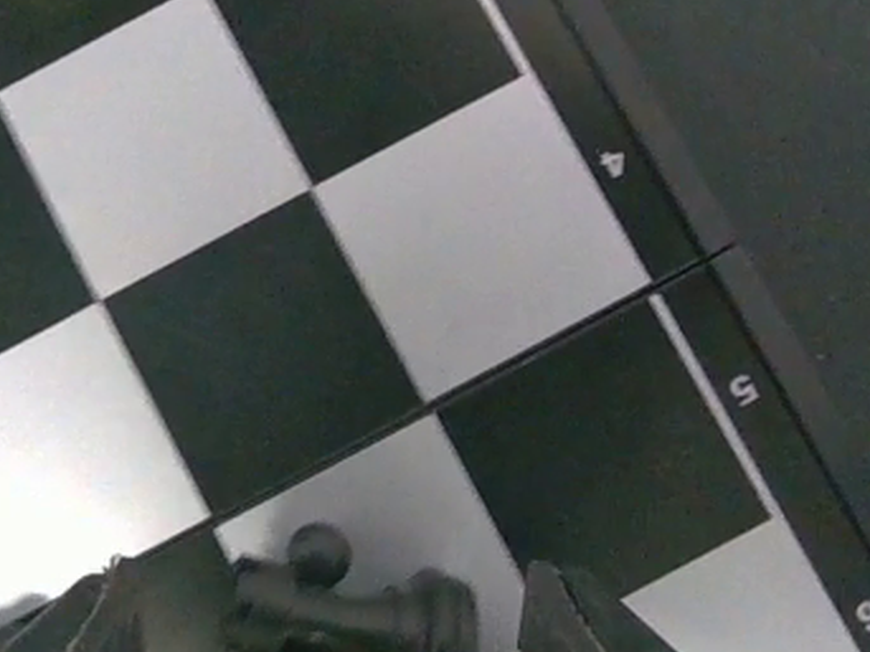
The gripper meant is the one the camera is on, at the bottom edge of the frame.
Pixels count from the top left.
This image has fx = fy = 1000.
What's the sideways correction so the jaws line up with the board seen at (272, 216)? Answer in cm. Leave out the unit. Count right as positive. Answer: -0.8
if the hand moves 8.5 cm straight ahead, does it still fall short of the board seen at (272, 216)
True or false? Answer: false
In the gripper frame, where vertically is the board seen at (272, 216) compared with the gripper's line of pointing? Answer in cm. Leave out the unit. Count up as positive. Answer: 2.2
